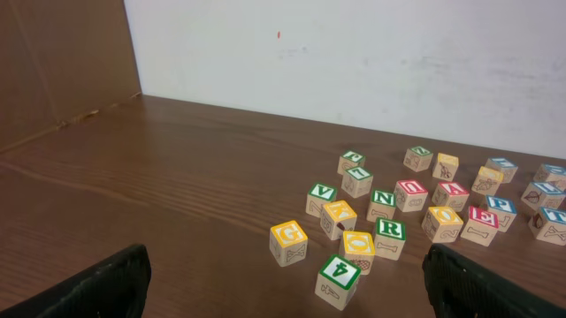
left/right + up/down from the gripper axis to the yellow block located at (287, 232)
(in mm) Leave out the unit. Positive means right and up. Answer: (3, -126)
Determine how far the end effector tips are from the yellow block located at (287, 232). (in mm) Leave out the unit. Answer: 206
